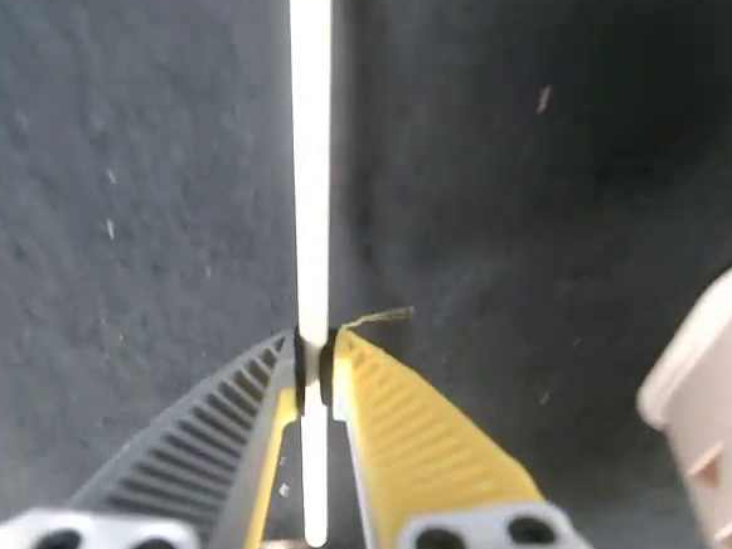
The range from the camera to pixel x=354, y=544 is 26.7 cm.
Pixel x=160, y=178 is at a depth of 11.9 cm.
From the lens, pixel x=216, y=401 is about 10.2 cm away.
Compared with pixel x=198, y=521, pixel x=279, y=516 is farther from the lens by 18.2 cm.
